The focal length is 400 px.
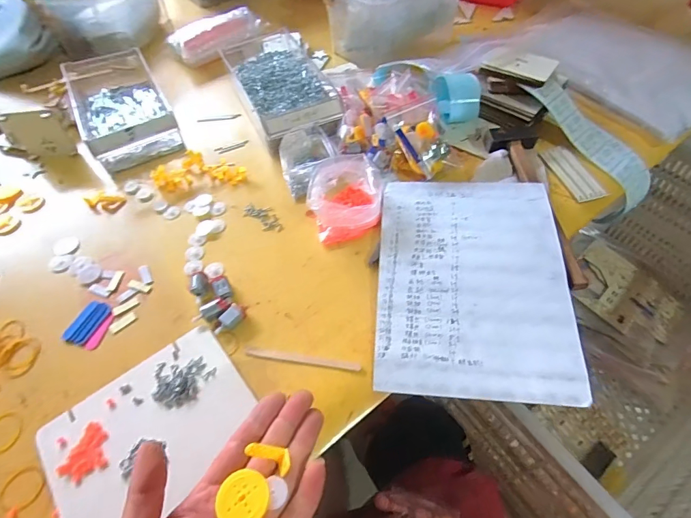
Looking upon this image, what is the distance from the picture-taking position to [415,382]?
392mm

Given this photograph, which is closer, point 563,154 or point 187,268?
point 187,268

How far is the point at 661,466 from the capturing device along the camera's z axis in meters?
0.62

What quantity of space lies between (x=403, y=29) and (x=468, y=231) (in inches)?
16.94

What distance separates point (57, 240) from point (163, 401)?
292 mm

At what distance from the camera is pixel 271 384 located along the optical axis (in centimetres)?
39.5

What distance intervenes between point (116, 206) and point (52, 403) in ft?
0.90

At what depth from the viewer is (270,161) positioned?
61.0cm

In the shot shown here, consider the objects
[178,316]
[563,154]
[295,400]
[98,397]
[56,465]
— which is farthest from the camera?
[563,154]

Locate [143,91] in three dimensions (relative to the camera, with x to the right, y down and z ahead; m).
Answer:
(-0.350, -0.290, 0.696)

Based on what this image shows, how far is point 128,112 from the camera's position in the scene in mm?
657

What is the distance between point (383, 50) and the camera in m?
0.71

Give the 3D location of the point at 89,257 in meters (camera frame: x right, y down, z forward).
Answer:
(-0.321, -0.001, 0.503)

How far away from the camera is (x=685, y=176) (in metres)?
0.76

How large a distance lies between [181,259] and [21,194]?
29.4 centimetres

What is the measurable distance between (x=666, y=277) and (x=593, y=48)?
0.51 meters

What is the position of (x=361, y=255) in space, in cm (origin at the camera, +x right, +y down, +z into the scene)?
(2.0, -0.4, 48.1)

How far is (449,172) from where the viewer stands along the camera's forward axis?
22.59 inches

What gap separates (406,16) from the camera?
68.5cm

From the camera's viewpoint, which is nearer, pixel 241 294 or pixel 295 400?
pixel 295 400

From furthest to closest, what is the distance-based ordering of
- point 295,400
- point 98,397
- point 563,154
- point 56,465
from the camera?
point 563,154 → point 98,397 → point 56,465 → point 295,400

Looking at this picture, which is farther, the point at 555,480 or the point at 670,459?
the point at 670,459

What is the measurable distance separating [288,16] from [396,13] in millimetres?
319
